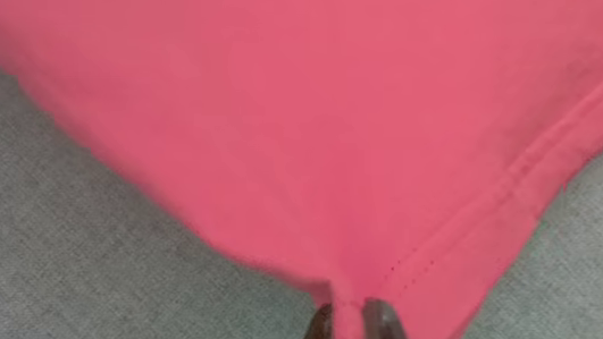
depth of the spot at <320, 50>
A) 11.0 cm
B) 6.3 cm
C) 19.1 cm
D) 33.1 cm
C)
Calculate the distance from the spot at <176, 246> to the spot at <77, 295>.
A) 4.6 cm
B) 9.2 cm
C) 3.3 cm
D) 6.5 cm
C)
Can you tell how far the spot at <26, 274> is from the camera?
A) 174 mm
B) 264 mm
A)
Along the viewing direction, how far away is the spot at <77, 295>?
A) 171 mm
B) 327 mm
A)
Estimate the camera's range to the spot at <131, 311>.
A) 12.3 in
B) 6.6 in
B)
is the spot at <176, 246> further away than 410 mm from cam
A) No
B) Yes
A)
